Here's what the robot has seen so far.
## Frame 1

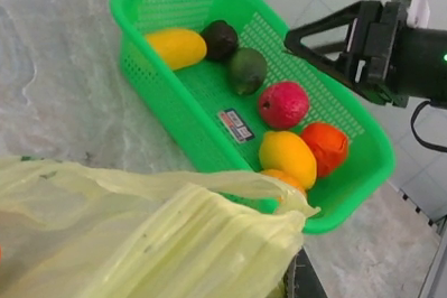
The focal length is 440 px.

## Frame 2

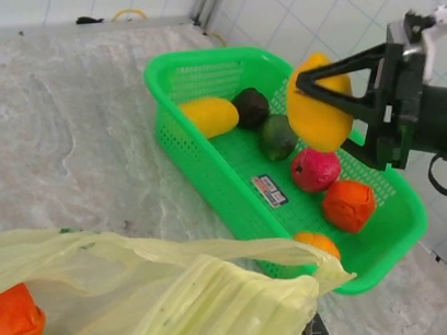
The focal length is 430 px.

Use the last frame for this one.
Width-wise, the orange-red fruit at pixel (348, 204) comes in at 7.1 centimetres.
